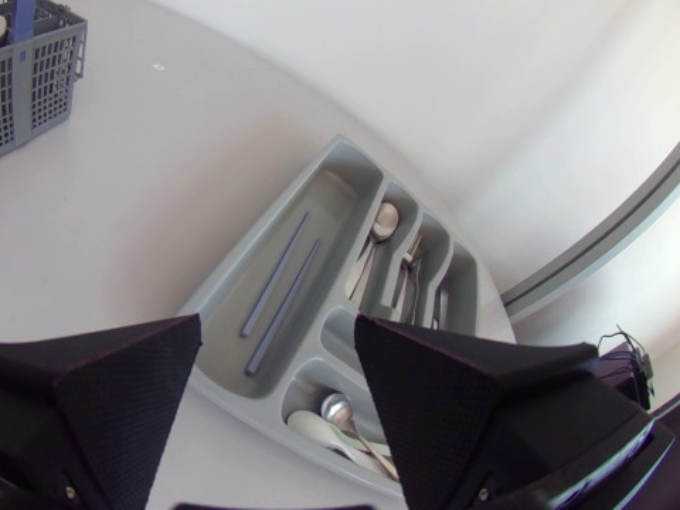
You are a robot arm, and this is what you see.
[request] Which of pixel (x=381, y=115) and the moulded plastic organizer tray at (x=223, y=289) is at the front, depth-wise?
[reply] the moulded plastic organizer tray at (x=223, y=289)
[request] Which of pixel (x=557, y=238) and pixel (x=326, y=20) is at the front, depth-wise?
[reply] pixel (x=326, y=20)
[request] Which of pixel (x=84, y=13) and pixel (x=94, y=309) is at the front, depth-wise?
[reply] pixel (x=94, y=309)
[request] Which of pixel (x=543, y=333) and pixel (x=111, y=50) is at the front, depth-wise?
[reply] pixel (x=111, y=50)
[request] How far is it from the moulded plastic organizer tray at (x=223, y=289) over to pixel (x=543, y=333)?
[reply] 113 cm
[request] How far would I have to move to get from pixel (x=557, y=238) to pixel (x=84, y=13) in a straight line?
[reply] 123 cm
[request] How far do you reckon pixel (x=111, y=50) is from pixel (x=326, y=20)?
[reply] 42 cm
